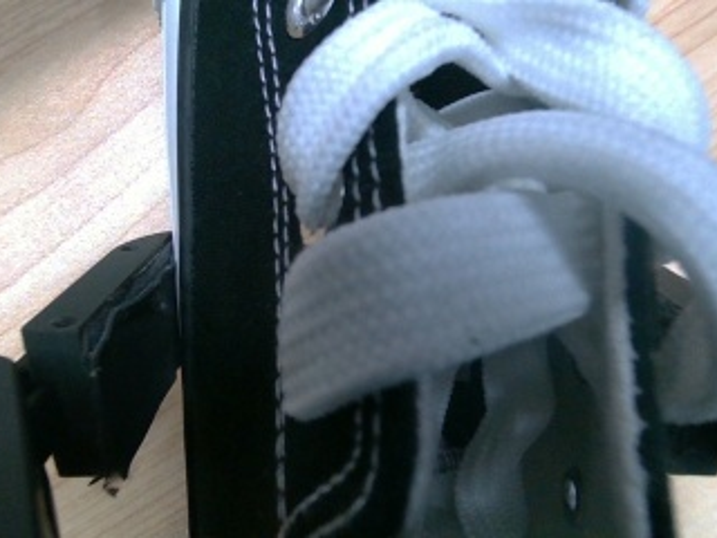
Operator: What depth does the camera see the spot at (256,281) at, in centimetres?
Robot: 8.0 cm.
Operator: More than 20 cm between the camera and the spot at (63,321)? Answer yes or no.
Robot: No.
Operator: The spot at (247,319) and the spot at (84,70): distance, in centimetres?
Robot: 7.3 cm.
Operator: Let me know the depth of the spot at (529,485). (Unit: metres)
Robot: 0.067 m.
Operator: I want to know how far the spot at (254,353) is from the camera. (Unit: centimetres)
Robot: 8.1 cm.
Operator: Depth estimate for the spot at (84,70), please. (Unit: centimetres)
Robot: 10.7 cm.
